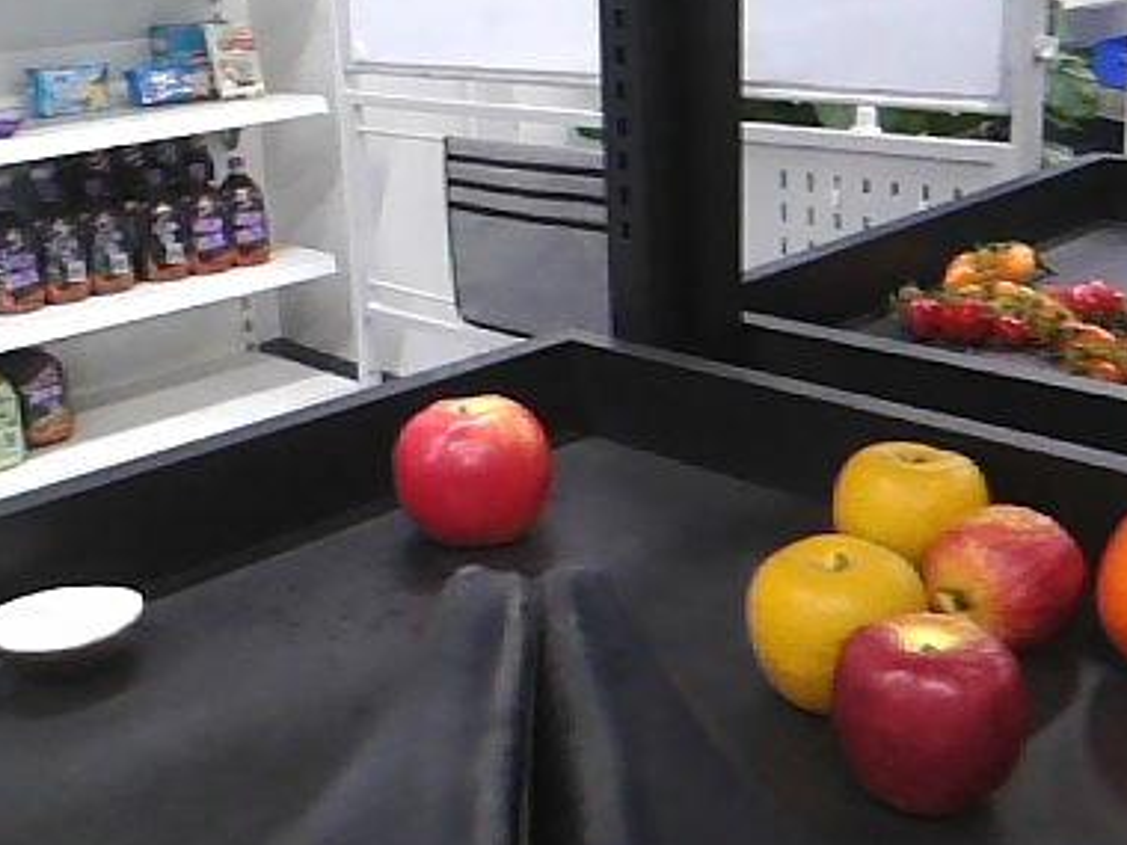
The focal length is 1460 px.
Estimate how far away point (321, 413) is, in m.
0.932
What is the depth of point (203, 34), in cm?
283.3
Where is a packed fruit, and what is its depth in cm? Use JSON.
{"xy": [983, 579], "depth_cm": 71.7}
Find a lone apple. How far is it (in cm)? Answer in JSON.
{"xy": [470, 466], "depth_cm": 84.9}
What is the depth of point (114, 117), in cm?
264.0
